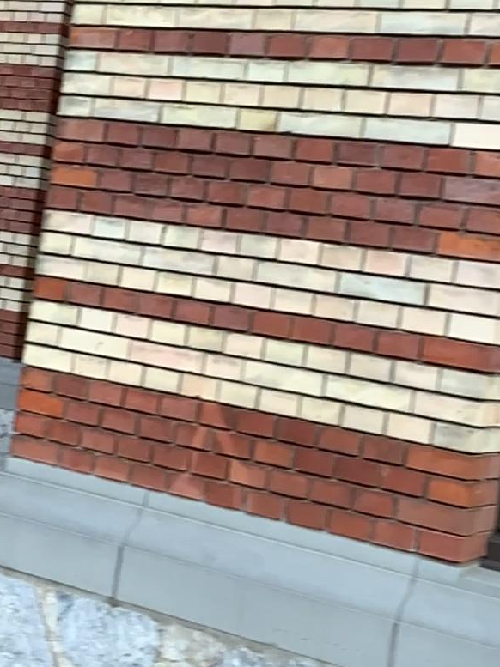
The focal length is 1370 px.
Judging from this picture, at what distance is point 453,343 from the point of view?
3.55 m

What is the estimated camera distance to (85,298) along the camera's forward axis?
4.05m

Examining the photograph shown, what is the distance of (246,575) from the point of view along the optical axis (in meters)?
3.67

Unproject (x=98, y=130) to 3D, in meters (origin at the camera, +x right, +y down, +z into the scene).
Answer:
(-0.46, -0.61, 4.08)

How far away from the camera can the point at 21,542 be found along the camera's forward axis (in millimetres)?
3987

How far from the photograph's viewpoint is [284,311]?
375cm

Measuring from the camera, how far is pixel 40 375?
4119 mm

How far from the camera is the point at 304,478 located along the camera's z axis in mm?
3719

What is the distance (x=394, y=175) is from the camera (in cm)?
362

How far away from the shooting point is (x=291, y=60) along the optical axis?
3760 mm
